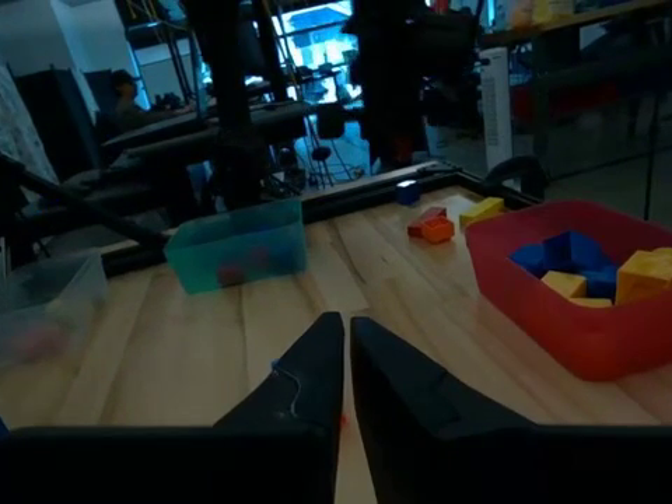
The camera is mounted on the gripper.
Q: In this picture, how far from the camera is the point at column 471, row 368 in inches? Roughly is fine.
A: 14
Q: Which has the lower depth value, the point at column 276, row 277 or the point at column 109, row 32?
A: point at column 276, row 277
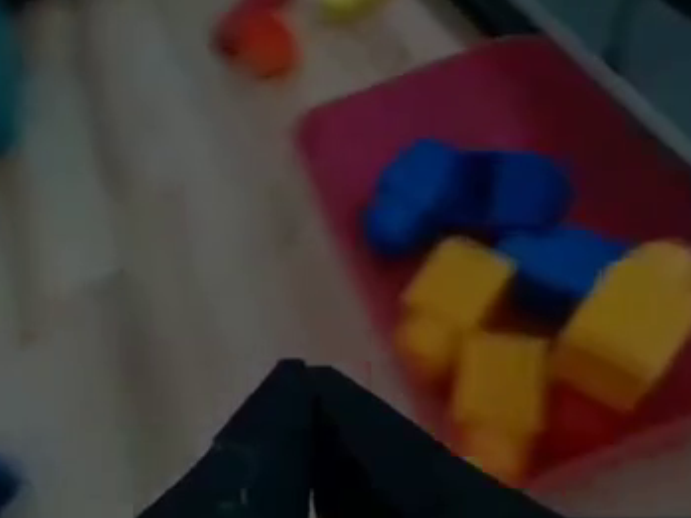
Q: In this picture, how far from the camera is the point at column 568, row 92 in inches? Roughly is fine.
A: 12
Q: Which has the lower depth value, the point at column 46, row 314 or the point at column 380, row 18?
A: point at column 46, row 314
